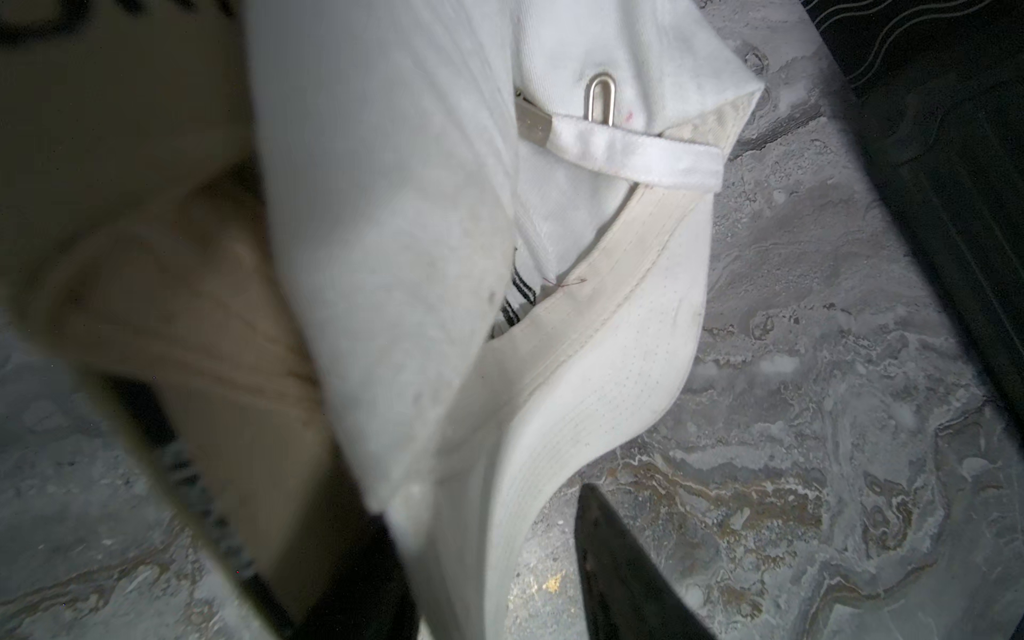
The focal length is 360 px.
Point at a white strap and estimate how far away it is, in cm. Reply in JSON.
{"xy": [656, 161], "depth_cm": 14.5}
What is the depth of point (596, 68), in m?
0.151
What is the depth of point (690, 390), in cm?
21.9
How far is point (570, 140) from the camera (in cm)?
15.3
